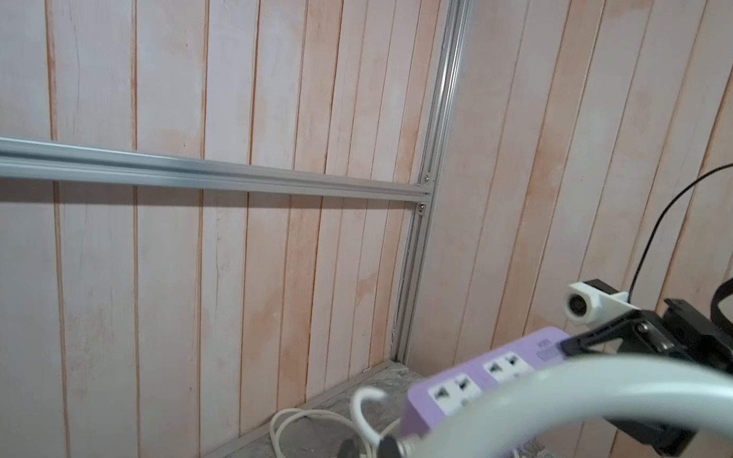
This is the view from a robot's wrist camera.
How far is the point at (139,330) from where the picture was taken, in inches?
Around 16.9 in.

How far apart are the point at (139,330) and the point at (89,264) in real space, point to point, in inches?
That's roughly 3.7 in.

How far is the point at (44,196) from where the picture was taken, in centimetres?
Around 34.8 cm.

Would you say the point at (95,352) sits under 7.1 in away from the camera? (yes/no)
No

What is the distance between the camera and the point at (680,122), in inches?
Depth: 21.6 in.

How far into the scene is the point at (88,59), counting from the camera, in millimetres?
Close to 357 mm.

